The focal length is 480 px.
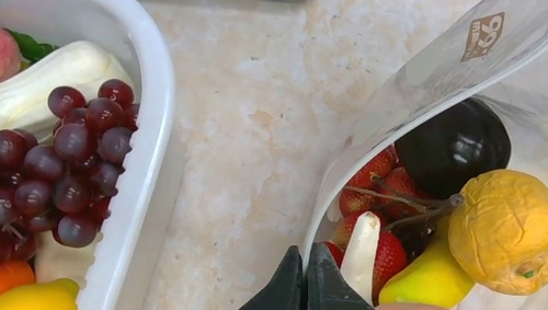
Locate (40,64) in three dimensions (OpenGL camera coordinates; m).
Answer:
(-0.148, 0.057, -0.317)

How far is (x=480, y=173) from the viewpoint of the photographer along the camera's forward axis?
0.827ft

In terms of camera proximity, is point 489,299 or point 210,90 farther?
point 210,90

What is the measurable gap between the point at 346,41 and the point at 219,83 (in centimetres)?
11.9

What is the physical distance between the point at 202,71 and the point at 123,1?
0.499 feet

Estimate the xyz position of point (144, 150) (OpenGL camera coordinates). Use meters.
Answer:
(-0.065, 0.002, -0.247)

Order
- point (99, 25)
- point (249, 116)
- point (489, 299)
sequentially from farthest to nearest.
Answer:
point (249, 116) → point (489, 299) → point (99, 25)

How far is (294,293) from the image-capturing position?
3.93 inches

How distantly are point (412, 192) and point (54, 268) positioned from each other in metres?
0.24

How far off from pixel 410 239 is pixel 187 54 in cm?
26.7

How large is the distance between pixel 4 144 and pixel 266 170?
19.0cm

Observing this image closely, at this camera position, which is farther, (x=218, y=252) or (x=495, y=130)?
(x=218, y=252)

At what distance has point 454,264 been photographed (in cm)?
23.0

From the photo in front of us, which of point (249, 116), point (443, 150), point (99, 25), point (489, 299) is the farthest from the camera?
point (249, 116)

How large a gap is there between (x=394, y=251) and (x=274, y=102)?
20.0cm

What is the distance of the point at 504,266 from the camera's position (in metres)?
0.21

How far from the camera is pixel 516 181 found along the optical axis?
0.22 meters

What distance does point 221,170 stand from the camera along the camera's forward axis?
39.8cm

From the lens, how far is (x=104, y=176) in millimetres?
265

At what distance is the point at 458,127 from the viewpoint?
0.26m

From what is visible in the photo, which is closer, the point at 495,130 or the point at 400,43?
the point at 495,130

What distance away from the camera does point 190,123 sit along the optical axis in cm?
41.4

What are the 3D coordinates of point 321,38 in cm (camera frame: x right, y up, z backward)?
(4.3, 10.3, -43.0)
